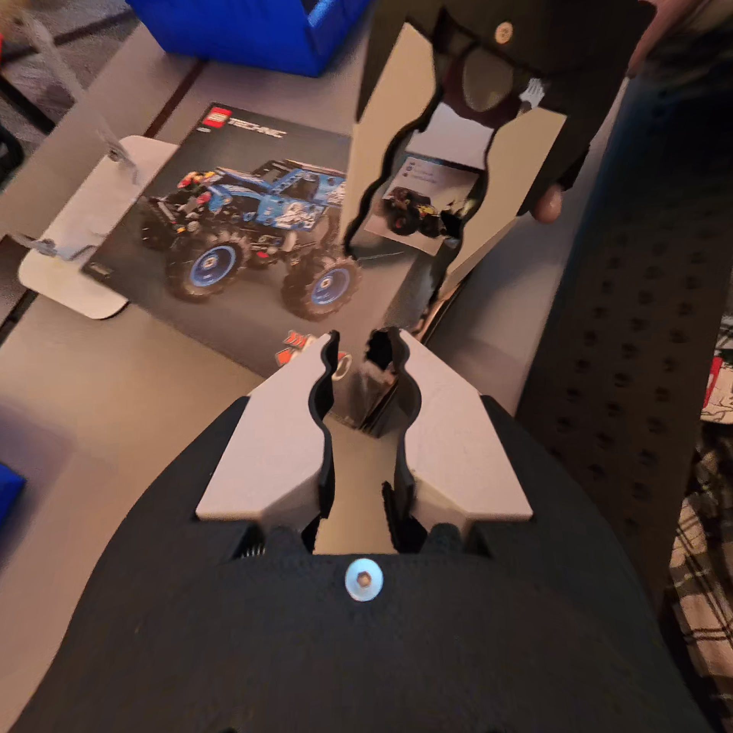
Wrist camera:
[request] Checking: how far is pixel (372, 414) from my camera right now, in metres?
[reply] 0.179 metres
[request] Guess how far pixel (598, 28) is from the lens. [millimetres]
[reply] 111 millimetres
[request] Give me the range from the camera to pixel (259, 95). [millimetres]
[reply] 379 millimetres
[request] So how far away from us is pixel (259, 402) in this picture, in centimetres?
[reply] 9.1 centimetres
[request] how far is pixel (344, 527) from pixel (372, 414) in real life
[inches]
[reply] 4.0 inches
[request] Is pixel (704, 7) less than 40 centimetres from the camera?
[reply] yep
